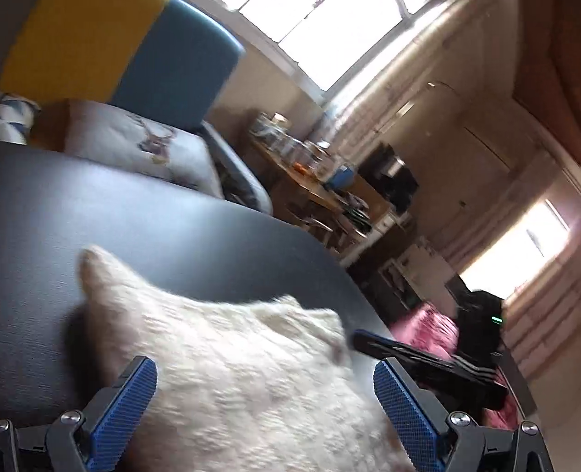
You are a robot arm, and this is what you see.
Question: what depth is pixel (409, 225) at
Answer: About 281 centimetres.

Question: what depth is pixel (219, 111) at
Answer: About 124 centimetres.

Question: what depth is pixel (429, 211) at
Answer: About 278 centimetres.

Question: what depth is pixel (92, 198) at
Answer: About 28 centimetres.

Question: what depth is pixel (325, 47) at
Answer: About 136 centimetres.

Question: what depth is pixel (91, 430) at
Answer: About 5 centimetres.

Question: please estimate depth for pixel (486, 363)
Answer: About 19 centimetres.

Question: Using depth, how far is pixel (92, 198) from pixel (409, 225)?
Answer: About 294 centimetres.

